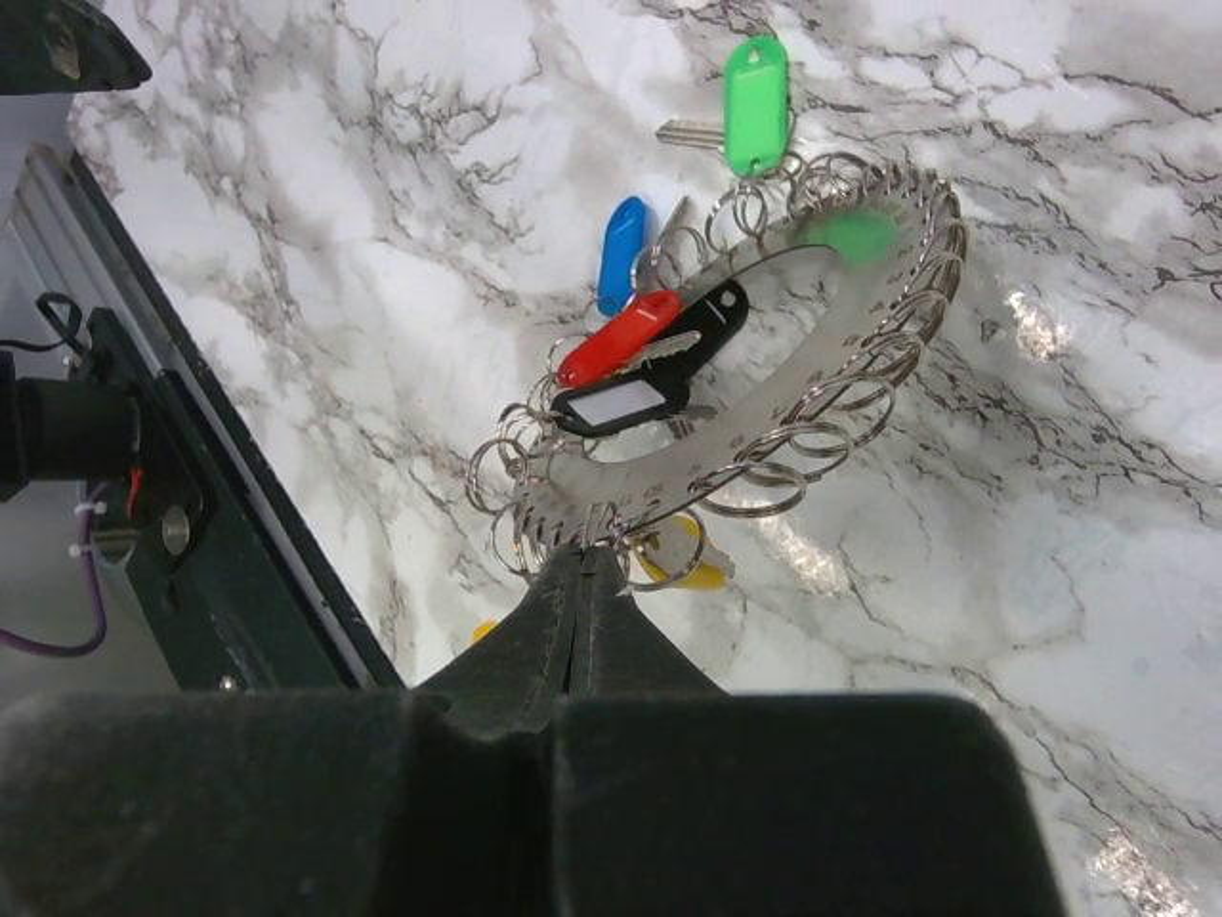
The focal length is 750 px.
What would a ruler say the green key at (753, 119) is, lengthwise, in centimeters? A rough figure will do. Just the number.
5
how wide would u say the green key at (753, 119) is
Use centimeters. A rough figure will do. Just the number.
2
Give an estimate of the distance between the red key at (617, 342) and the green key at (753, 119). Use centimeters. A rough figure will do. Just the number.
9
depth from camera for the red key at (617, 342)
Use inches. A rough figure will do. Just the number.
9
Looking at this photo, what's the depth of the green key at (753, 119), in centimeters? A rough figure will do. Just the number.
25
